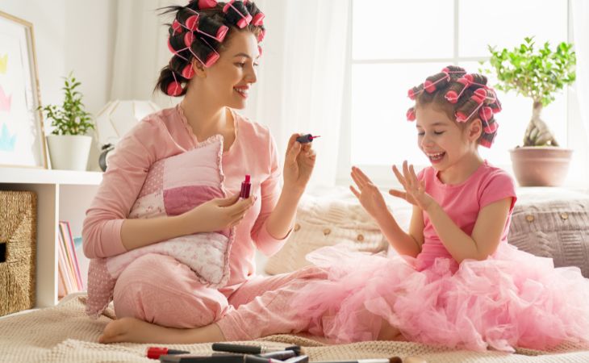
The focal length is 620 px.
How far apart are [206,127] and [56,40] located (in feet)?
4.01

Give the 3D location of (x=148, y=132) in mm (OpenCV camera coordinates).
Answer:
(-354, -118, 1502)

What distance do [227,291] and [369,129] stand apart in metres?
1.49

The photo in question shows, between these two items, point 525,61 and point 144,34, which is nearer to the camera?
point 525,61

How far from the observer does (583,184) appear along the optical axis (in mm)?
2527

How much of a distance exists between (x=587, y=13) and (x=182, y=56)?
5.44 feet

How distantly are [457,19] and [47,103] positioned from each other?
1763 mm

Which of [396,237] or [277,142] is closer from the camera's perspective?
[396,237]

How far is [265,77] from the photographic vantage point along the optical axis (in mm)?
2693

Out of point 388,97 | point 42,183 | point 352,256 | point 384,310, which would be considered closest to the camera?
point 384,310

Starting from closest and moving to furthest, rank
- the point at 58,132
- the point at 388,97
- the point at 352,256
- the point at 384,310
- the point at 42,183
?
the point at 384,310 < the point at 352,256 < the point at 42,183 < the point at 58,132 < the point at 388,97

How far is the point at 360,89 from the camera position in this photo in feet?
9.41

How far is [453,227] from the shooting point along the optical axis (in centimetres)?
141

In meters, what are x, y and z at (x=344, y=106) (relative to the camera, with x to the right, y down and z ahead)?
(0.23, -0.34, 2.86)

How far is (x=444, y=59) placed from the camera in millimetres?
2770

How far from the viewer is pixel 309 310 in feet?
4.47

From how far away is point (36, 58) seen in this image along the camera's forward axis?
233 cm

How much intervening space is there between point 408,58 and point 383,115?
0.28 metres

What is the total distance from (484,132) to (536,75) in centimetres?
92

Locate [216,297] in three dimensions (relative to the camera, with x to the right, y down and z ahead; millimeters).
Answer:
(-171, 255, 1368)

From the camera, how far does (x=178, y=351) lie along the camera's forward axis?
3.56 feet

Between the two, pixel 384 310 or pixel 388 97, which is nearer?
pixel 384 310

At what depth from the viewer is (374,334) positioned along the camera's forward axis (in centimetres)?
131
